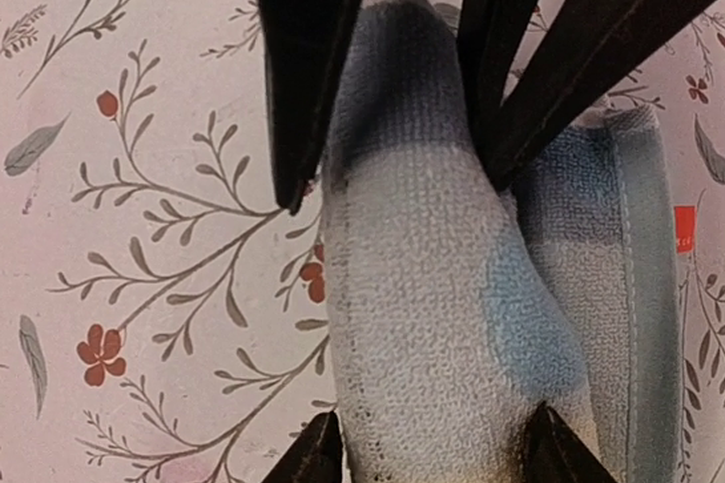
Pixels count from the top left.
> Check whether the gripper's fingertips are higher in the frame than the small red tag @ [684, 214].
No.
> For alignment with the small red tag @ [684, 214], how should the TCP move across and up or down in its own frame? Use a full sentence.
In the tool frame, pointing the fingers straight at the small red tag @ [684, 214] calls for a shift of 8.8 cm right and 2.3 cm up.
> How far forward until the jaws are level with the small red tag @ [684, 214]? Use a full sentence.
Only counting the approach direction, the small red tag @ [684, 214] is forward of the fingertip plane by 6.2 cm.
